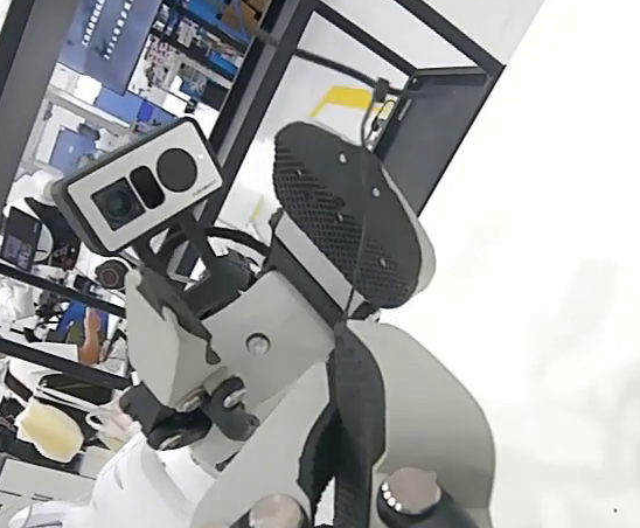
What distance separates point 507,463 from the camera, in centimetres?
35.9 centimetres
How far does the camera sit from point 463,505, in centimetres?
7.9 centimetres
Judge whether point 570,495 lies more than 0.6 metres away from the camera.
No
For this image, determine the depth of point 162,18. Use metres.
4.856 metres
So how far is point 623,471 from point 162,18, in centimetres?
522.9 centimetres
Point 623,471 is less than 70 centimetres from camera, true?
Yes
